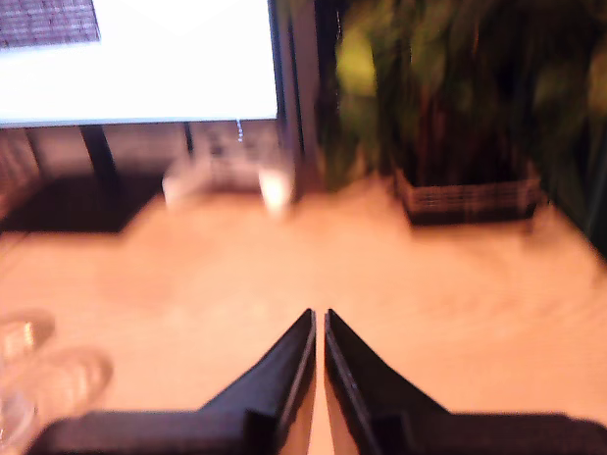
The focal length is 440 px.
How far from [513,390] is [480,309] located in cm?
7.2

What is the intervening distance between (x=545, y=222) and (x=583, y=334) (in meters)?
0.149

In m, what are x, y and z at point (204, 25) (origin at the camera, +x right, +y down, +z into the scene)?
(-0.085, -0.173, 0.386)

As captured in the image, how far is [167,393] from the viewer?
0.288m

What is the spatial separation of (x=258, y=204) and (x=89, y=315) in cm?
20.4

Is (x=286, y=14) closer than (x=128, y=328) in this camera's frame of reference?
No

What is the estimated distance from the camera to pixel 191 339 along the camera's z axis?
1.072ft

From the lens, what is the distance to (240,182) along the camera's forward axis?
1.786 ft

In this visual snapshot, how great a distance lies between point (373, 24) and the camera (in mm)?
379

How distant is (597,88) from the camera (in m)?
0.352

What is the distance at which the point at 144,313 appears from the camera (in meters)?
0.356

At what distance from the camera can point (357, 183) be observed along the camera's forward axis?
517 millimetres

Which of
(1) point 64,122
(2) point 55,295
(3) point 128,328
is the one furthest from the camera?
(1) point 64,122

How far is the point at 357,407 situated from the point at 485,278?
30.6 centimetres

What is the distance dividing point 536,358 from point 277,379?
255mm

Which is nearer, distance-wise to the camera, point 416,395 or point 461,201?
point 416,395

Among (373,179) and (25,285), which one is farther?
(373,179)

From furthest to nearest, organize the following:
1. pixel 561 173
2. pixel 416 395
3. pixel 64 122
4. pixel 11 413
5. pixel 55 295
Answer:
pixel 64 122 > pixel 561 173 > pixel 55 295 > pixel 11 413 > pixel 416 395

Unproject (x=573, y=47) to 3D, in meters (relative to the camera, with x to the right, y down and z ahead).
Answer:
(0.212, -0.142, 0.348)

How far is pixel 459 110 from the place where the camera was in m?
0.447

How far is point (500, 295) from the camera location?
33.7 centimetres

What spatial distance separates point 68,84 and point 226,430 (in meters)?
0.467

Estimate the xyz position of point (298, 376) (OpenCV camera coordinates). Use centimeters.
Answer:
(-0.1, 3.0, 9.1)
